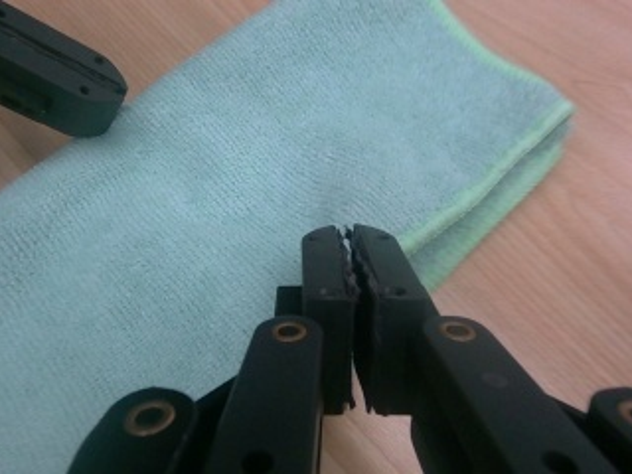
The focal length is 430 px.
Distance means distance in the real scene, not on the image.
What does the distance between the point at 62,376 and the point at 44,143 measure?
0.104 meters

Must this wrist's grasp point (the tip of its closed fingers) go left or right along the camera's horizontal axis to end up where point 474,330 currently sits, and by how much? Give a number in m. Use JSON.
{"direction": "right", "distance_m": 0.020}

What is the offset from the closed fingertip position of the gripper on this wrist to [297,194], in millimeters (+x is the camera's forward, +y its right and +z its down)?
(33, -13, -21)

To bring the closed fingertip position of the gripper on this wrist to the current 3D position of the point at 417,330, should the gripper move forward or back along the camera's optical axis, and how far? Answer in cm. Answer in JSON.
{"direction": "back", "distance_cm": 3.9}

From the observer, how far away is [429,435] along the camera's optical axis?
0.068 meters

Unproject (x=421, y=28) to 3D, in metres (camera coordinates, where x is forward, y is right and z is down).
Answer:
(0.182, 0.045, -0.089)

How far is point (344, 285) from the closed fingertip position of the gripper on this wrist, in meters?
0.031

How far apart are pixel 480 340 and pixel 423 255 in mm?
70

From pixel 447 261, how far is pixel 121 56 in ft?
0.539

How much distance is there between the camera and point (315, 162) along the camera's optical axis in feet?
0.503

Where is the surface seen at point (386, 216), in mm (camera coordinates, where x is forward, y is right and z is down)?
(140, 23, -7)

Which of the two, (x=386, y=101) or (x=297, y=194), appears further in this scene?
(x=386, y=101)

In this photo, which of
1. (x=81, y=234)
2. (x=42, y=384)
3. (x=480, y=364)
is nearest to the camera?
(x=480, y=364)

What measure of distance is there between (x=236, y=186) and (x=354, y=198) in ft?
0.134

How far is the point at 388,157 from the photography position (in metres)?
0.156

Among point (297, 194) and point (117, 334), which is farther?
point (297, 194)

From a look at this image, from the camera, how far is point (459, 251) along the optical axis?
141mm

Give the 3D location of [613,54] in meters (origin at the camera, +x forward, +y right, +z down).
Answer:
(0.189, 0.130, -0.080)

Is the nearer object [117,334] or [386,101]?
[117,334]

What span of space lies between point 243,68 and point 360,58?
4.7 centimetres

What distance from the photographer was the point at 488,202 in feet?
0.493

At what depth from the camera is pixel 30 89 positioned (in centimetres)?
13.2

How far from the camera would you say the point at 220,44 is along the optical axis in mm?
174

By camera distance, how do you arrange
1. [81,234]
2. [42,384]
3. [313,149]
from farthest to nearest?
[313,149] → [81,234] → [42,384]

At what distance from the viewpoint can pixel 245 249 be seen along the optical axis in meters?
0.133

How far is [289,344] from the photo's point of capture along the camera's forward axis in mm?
68

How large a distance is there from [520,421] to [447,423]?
1.3 centimetres
